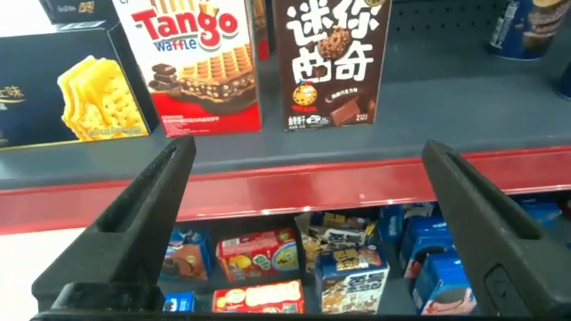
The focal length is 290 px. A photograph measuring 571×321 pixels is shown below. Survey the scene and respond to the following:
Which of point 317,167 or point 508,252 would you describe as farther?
point 317,167

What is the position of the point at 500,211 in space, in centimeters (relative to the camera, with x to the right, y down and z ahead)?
(6.5, 1.4, 8.8)

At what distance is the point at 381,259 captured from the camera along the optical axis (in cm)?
48.2

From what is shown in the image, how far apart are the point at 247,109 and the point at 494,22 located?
477mm

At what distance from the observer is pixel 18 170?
0.916ft

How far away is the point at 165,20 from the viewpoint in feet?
0.75

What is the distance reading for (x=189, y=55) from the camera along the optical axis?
24.9 cm

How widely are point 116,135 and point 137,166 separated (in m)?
0.06

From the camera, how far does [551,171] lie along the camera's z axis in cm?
26.7

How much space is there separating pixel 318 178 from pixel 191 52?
6.05 inches

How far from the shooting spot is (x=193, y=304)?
523 millimetres

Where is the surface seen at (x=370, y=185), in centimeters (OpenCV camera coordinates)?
(7.6, 1.9, 26.4)

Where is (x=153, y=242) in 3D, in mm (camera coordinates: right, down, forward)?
(-40, 24, 88)

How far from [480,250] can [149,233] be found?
0.10 meters

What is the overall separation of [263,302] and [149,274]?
0.48m

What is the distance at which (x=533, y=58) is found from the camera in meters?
0.40

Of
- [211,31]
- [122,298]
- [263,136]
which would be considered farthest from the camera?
[263,136]

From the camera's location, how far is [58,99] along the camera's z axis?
0.28 metres

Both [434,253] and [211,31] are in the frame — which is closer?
[211,31]

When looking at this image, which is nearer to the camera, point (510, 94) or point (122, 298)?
point (122, 298)

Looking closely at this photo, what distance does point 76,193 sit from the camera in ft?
0.86

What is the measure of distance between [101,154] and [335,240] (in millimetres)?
402

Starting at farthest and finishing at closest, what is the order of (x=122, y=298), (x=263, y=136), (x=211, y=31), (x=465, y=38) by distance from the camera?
(x=465, y=38) > (x=263, y=136) > (x=211, y=31) > (x=122, y=298)
